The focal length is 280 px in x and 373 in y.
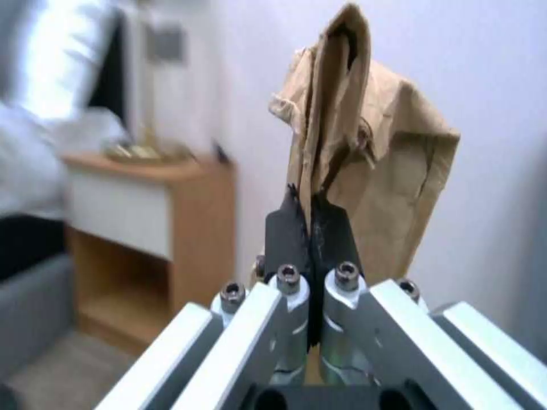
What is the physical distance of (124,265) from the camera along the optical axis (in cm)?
102.3

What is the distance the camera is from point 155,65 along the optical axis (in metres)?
1.063

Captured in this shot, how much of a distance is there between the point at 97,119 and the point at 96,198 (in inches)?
14.70

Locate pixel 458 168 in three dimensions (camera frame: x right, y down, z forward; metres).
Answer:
(0.489, -0.073, 0.736)

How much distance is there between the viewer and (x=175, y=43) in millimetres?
1017

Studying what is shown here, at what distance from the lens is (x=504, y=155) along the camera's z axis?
0.696m

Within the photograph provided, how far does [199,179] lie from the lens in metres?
0.784

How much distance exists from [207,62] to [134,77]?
33.3 centimetres

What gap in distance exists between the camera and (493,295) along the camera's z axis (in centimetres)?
74.4

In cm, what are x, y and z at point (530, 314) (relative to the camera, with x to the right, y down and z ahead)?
(57.9, 18.5, 63.0)

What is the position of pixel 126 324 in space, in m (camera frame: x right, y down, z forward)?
(-0.442, 0.270, 0.832)

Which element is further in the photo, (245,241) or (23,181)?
(245,241)

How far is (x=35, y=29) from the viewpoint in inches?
33.36

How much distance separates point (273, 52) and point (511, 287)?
0.827 metres

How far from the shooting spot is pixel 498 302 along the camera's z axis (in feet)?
2.433

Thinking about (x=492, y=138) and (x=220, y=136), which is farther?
(x=220, y=136)

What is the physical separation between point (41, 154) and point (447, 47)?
1148mm

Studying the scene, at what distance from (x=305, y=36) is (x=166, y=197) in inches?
21.05

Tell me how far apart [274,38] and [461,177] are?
2.016 ft

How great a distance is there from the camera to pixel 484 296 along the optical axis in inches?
29.60
